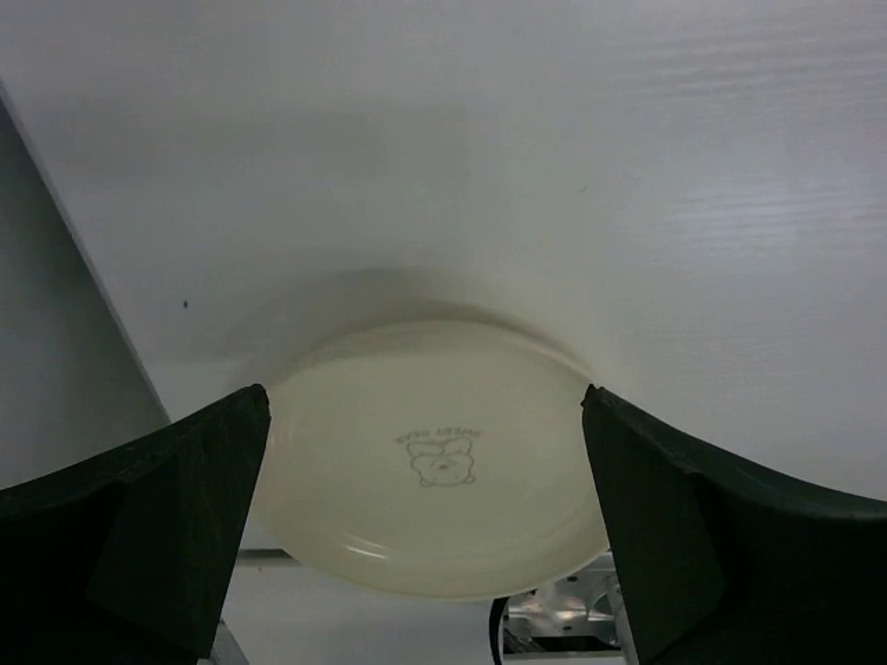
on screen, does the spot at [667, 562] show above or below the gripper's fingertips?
Below.
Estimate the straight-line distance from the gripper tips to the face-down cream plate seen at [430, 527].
Roughly 193 millimetres.
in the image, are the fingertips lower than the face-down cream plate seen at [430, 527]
No.
